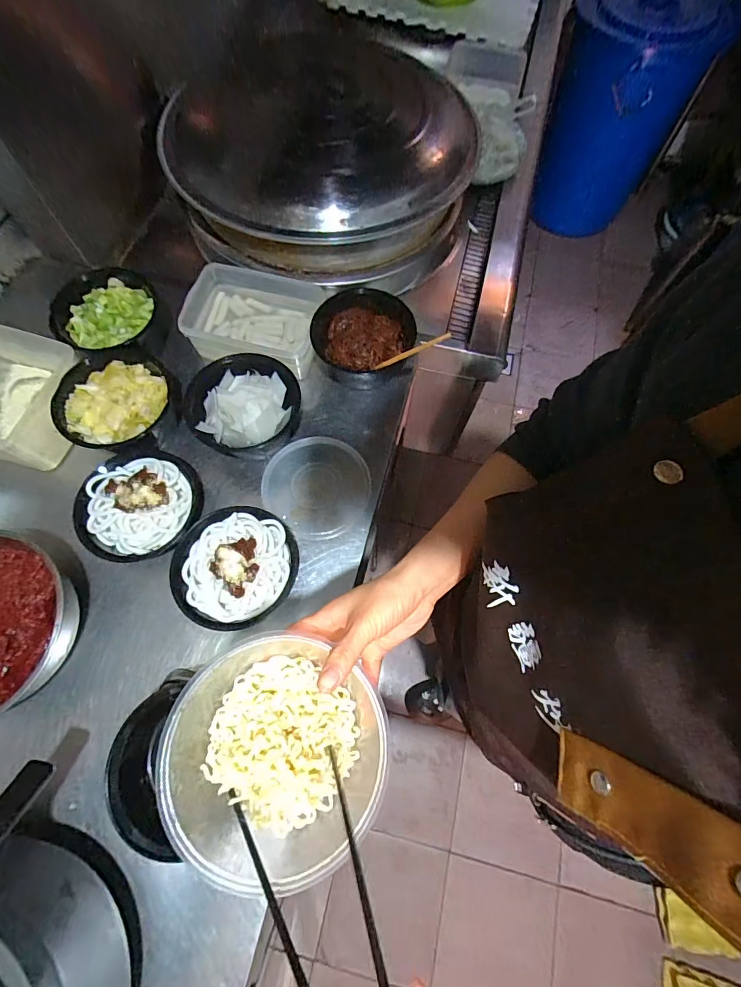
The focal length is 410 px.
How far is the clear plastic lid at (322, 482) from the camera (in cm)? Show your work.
Endpoints: (261, 488), (371, 488)
Real span ≈ 17.9 cm
Span in the image = 371 - 261 = 110 px
Depth = focal length · real span / span in the image = 410 · 17.9 / 110 = 66.7 cm
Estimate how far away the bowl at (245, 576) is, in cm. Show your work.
Endpoints: (169, 571), (298, 571)
Real span ≈ 18.5 cm
Span in the image = 298 - 169 = 129 px
Depth = focal length · real span / span in the image = 410 · 18.5 / 129 = 58.8 cm
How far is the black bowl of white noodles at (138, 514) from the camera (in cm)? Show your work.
Endpoints: (73, 507), (203, 507)
Real span ≈ 19.4 cm
Span in the image = 203 - 73 = 130 px
Depth = focal length · real span / span in the image = 410 · 19.4 / 130 = 61.2 cm
